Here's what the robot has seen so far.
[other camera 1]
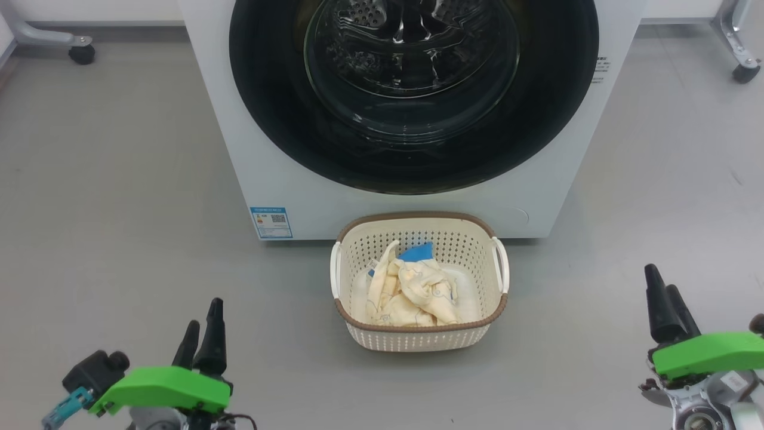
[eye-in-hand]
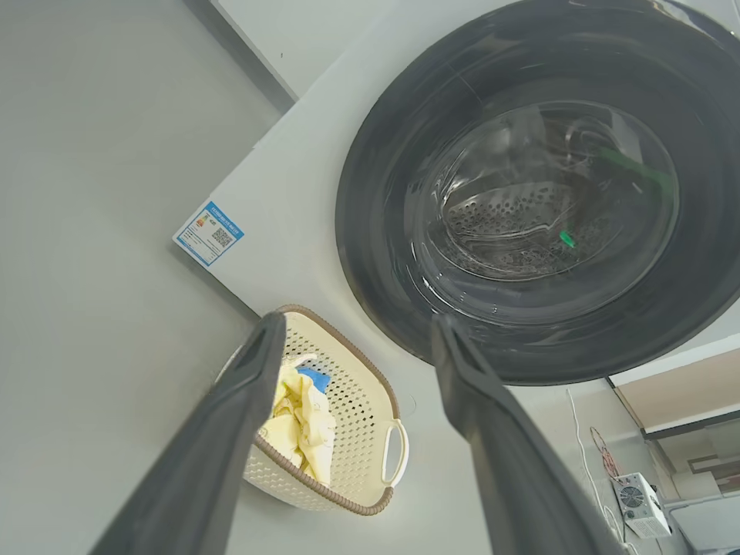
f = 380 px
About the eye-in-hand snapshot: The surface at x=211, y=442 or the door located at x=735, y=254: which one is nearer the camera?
The surface at x=211, y=442.
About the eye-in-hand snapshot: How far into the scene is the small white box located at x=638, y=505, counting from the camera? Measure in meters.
Roughly 2.086 m.
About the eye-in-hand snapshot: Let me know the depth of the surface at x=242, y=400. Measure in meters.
Roughly 0.081 m.
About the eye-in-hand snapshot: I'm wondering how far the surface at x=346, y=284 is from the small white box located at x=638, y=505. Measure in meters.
Roughly 2.463 m.
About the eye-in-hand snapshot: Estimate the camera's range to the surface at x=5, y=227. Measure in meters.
Roughly 0.430 m.
